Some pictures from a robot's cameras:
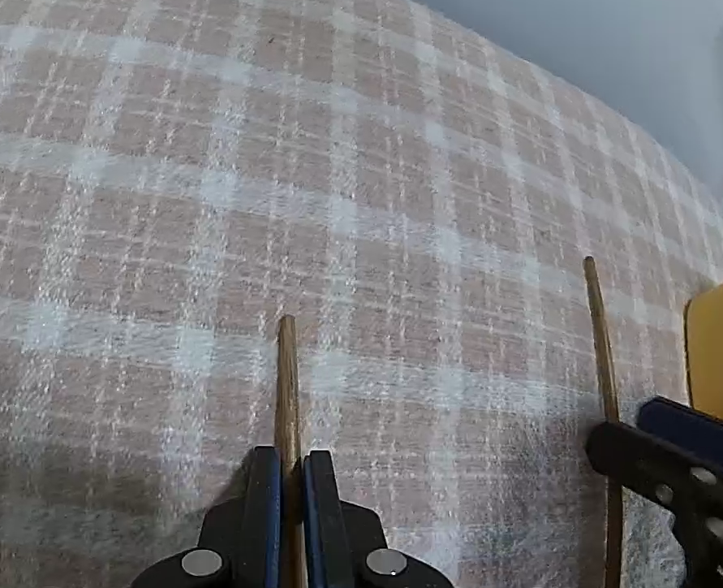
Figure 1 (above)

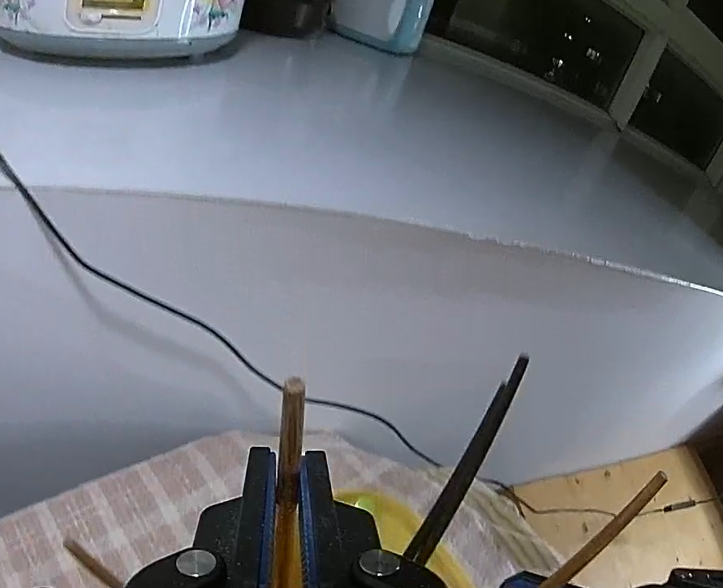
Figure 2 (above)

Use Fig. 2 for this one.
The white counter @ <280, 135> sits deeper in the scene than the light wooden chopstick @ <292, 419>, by 23.3 centimetres.
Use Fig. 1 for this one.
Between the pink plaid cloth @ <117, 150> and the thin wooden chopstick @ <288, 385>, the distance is 7.4 centimetres.
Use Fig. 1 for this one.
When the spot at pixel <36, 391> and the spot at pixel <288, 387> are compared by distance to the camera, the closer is the spot at pixel <36, 391>.
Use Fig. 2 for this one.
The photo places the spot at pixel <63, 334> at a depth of 28.6 centimetres.
